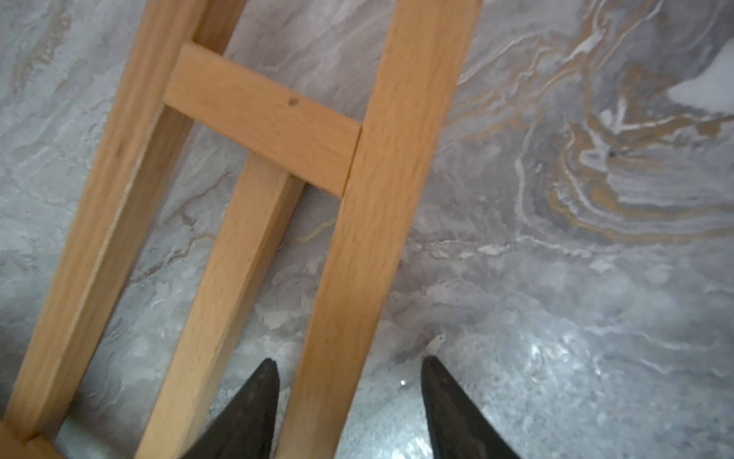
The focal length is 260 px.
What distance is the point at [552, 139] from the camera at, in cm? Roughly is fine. In this image, the depth of the point at [552, 139] is roughly 9 centimeters.
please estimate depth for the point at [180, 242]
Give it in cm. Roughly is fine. The camera is separated from the point at [180, 242] by 12 centimeters.
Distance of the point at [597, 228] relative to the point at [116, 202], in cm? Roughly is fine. From the point at [116, 202] to the point at [597, 228] it is 16 centimeters.
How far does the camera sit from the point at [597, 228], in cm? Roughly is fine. From the lens, the point at [597, 228] is about 8 centimeters away.
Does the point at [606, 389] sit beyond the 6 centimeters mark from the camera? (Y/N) Y
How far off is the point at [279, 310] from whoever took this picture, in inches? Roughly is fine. Relative to the camera, the point at [279, 310] sits at a depth of 4 inches.
